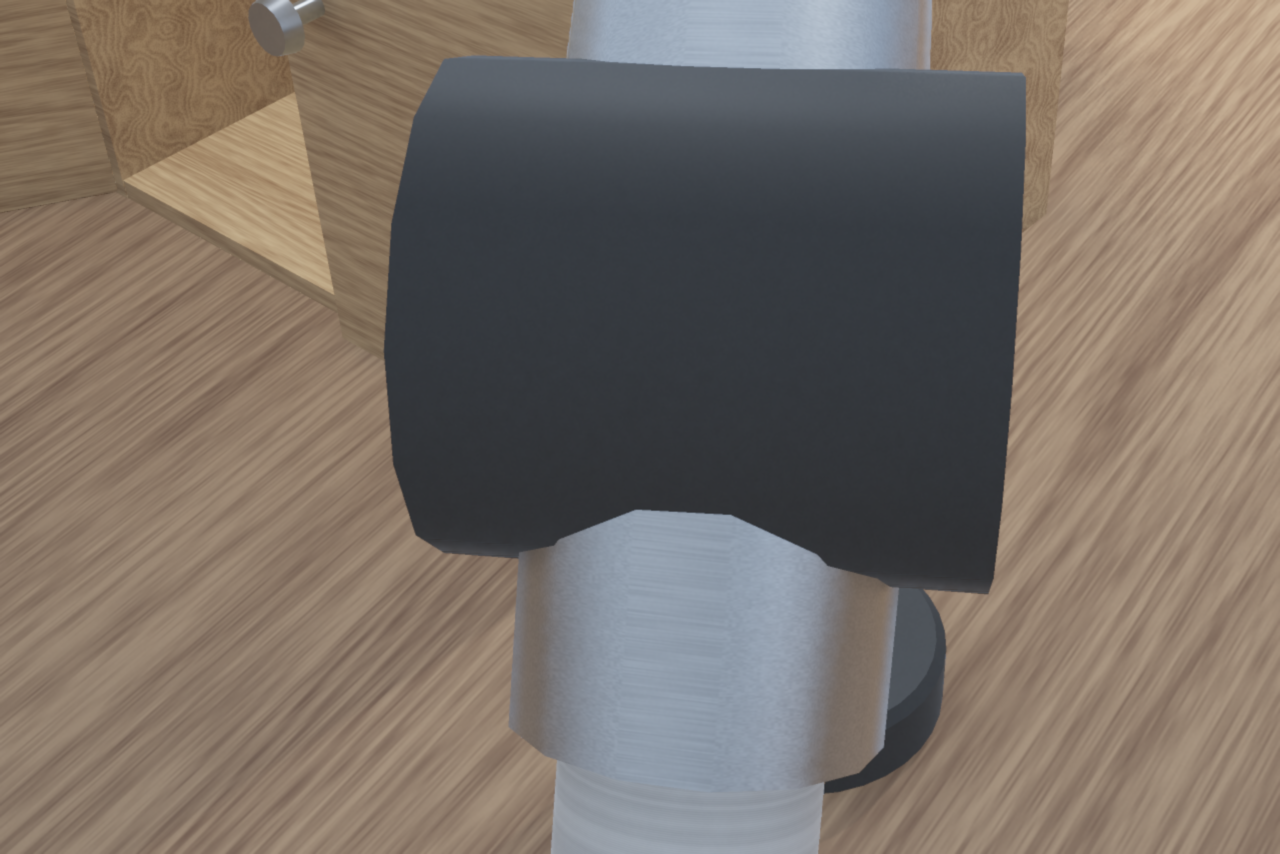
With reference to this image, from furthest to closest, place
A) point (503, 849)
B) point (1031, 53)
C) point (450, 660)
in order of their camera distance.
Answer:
point (1031, 53), point (450, 660), point (503, 849)

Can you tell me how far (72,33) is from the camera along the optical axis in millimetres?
980

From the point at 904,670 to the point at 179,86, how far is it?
58.3 centimetres

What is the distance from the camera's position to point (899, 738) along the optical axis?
0.677 meters

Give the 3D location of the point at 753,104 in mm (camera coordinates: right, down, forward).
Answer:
(17, -48, 273)

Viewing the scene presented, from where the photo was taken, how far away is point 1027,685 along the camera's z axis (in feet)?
2.367

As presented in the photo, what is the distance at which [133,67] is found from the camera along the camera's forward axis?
39.78 inches

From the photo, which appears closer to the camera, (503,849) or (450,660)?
(503,849)

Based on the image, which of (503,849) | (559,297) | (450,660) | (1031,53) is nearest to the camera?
(559,297)

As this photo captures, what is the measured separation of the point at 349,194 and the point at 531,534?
0.586 metres

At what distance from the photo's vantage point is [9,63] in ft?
3.220

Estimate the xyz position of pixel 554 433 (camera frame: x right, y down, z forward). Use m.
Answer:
(-0.013, 0.001, 0.269)

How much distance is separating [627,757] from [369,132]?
1.864ft

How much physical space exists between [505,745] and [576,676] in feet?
1.430

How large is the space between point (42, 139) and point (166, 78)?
0.077 m

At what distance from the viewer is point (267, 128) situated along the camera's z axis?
107.3cm

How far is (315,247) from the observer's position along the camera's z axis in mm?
972

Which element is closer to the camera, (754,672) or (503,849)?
(754,672)

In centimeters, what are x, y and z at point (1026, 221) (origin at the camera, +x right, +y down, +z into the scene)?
(20.5, -10.9, 96.6)

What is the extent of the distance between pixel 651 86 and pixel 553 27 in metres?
0.418

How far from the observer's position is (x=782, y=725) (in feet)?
0.926

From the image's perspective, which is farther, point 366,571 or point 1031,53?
point 1031,53

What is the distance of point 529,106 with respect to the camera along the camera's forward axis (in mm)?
276
